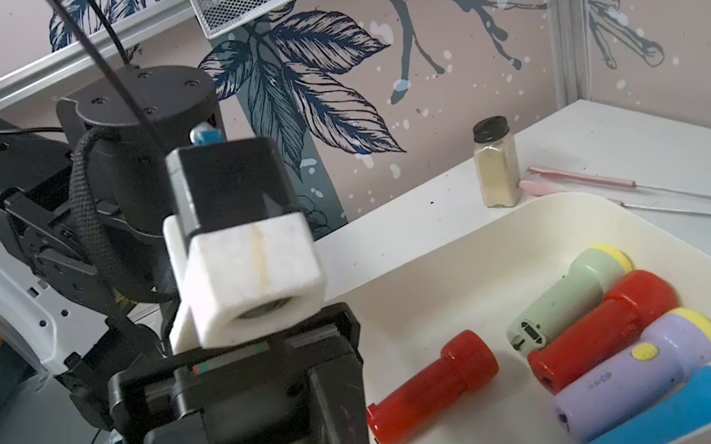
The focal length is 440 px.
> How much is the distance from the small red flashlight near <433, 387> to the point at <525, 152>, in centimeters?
45.0 cm
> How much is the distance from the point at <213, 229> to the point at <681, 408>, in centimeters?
32.4 cm
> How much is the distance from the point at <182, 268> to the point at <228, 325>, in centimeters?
2.0 cm
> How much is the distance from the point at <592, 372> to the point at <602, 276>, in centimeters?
10.0 cm
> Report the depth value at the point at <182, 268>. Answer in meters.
0.115 m
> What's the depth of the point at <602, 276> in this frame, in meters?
0.393 m
